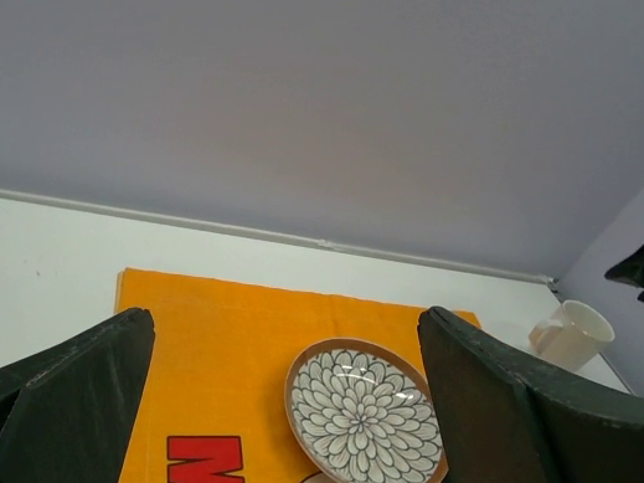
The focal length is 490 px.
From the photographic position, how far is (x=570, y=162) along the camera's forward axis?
84.5 cm

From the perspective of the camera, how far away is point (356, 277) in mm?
787

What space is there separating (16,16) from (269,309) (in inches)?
17.95

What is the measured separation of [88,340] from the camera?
109mm

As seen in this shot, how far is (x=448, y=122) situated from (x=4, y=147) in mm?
628

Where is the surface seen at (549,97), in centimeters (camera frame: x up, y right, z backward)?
(21.8, 34.5, -75.5)

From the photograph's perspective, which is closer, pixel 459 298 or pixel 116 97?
pixel 116 97

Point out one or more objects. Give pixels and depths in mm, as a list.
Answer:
- cup [572, 333]: 699 mm
- plate [365, 417]: 561 mm

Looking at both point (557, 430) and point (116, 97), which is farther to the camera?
point (116, 97)

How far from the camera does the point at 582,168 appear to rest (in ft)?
2.82

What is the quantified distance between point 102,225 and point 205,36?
0.29 metres

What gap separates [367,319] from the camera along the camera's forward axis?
0.71 m

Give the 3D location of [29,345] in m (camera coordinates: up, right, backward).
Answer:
(-0.108, -0.303, -0.484)

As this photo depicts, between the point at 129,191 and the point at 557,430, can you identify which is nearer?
the point at 557,430

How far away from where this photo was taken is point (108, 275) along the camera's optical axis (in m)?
0.60

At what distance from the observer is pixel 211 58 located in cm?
61.9

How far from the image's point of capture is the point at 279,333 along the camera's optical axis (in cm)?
62.6

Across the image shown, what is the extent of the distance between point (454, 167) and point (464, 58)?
177 mm
